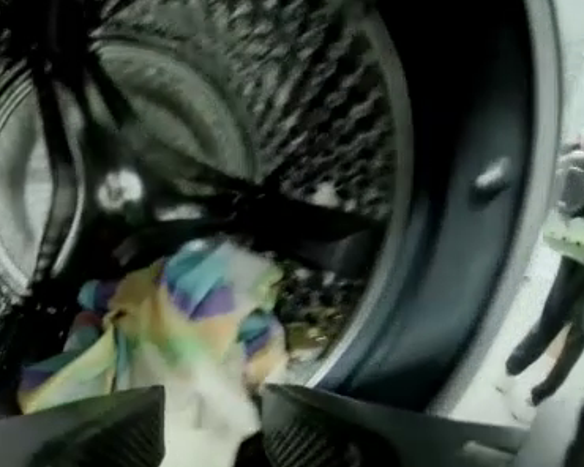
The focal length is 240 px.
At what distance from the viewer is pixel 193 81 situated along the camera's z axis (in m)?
0.388

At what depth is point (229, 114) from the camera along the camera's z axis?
439 millimetres

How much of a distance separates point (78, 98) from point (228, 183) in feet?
1.020

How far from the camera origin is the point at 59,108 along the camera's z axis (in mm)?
239

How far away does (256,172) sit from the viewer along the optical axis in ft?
1.589

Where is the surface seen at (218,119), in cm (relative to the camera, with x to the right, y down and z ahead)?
(-12.9, -22.5, 43.2)

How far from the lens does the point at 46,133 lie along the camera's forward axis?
23.2cm

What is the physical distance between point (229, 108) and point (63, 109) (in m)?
0.291

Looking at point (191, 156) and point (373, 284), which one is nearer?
point (373, 284)

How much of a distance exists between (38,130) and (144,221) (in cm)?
24.6

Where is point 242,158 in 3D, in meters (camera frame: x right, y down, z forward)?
(-0.095, -0.154, 0.476)

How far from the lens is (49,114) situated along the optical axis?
230 mm

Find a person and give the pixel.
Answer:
[575, 251]

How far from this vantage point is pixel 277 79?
12.57 inches

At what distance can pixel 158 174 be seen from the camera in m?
0.402

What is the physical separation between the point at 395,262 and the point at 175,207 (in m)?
0.398

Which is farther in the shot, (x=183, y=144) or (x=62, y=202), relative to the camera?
(x=183, y=144)

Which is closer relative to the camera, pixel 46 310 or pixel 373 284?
pixel 373 284
